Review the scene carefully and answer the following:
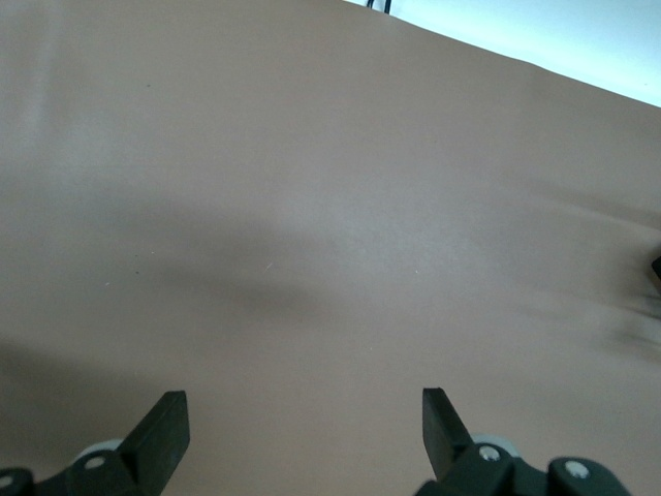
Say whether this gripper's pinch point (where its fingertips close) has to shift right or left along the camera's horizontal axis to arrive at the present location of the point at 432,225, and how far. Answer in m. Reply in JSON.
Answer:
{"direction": "right", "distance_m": 0.122}

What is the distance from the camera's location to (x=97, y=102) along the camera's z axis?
0.432 meters

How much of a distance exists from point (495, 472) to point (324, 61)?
43.2cm

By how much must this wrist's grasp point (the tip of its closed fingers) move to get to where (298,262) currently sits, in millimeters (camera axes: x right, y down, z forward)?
(-27, -45, 284)

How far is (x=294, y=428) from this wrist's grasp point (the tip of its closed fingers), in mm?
329

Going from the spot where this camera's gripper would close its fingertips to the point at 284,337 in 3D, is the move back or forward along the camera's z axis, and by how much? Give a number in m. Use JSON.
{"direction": "forward", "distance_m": 0.288}

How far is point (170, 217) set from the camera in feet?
1.447

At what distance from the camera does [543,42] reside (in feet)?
1.450

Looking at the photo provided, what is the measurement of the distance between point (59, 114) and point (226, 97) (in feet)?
0.600

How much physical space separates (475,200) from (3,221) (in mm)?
524

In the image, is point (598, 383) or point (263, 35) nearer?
point (263, 35)

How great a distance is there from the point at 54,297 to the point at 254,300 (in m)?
0.223

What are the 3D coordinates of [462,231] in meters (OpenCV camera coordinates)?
(0.146, -0.020, 0.451)

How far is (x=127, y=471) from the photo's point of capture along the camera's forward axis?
0.331 feet

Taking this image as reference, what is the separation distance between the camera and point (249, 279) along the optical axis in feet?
1.467

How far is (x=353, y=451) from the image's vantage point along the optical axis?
18.14 inches

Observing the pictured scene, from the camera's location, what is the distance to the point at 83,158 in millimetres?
435

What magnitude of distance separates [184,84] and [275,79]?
9.9 centimetres

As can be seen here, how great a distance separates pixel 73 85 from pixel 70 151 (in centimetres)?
7.1

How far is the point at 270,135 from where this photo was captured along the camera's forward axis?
17.31 inches

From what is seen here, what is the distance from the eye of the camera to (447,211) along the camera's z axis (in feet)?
1.476

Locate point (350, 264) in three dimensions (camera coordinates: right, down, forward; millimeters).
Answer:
(20, 16, 450)

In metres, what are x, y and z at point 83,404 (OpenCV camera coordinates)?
(-0.284, 0.176, 0.449)
